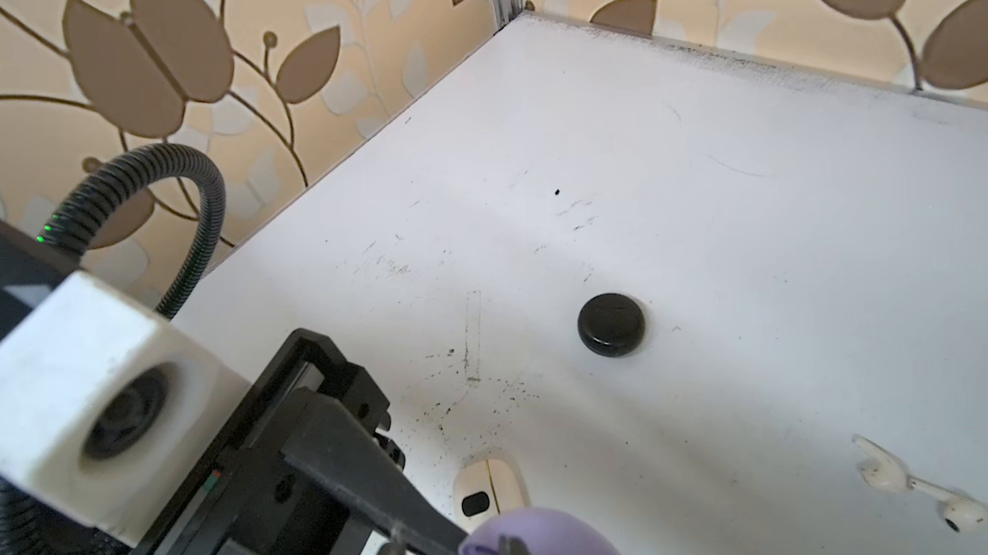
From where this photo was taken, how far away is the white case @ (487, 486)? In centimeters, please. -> About 31.4cm.
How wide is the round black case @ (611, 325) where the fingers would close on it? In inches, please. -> About 1.9in.
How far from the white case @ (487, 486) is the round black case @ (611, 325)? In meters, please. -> About 0.144m.
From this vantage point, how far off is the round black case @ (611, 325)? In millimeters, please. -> About 359mm.
